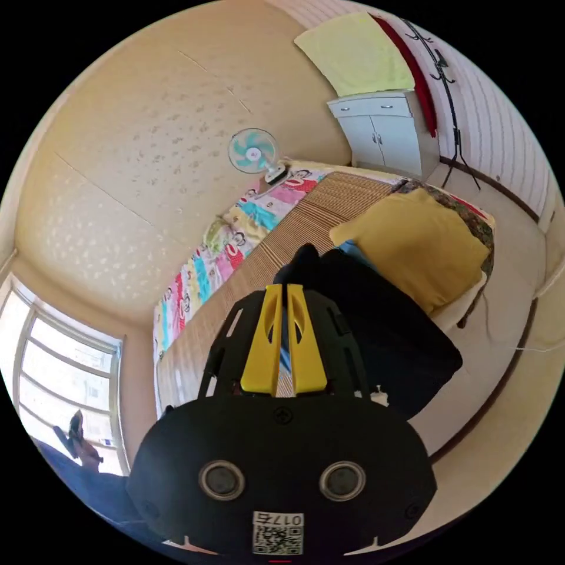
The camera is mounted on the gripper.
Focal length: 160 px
### Give me the depth of the spot at (280,192).
1. 4 feet
2. 1 foot
3. 9 feet
4. 2 feet
1

### From the camera's point of view, which is nearer: the spot at (261,250) or the spot at (244,188)?
1. the spot at (244,188)
2. the spot at (261,250)
2

### Is the spot at (354,150) at a shallower depth than the spot at (269,203)?
1. Yes
2. No
2

### Compute the depth of the spot at (221,161) in camera coordinates.
1. 2 feet
2. 4 feet
2

### please estimate depth for the spot at (318,236)
1. 3 feet
2. 6 feet
1

